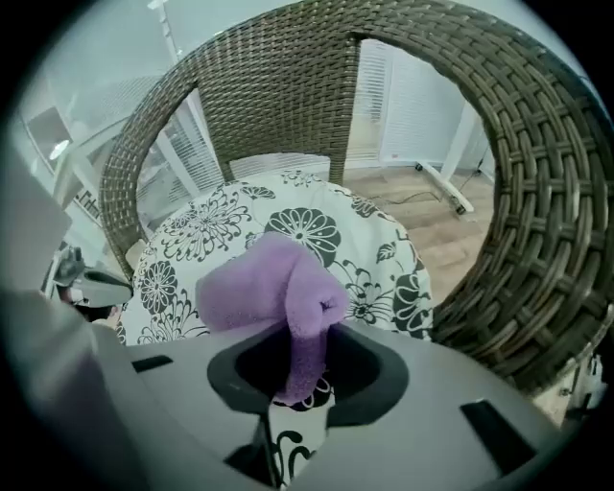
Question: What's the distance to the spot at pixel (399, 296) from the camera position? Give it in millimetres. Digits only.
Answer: 89

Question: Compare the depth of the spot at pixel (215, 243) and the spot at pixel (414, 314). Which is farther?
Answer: spot at pixel (215, 243)

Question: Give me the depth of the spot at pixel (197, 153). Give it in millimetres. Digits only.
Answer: 708

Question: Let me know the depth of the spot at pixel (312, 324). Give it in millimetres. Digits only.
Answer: 83

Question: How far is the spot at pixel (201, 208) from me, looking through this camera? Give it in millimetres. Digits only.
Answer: 226

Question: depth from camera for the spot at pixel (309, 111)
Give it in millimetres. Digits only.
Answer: 158

